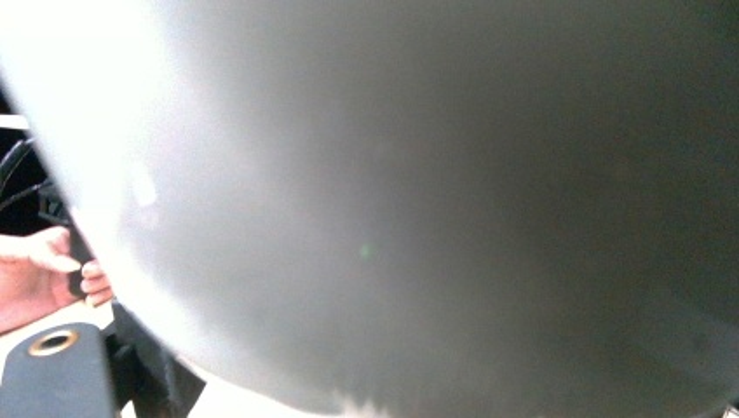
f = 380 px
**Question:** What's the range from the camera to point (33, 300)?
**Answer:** 33.2 cm

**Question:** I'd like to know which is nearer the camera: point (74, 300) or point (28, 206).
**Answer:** point (28, 206)

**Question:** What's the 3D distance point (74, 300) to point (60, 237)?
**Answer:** 8.2 cm

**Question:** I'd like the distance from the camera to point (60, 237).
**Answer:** 31.1 cm

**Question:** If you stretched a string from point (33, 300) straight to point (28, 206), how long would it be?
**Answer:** 9.3 cm

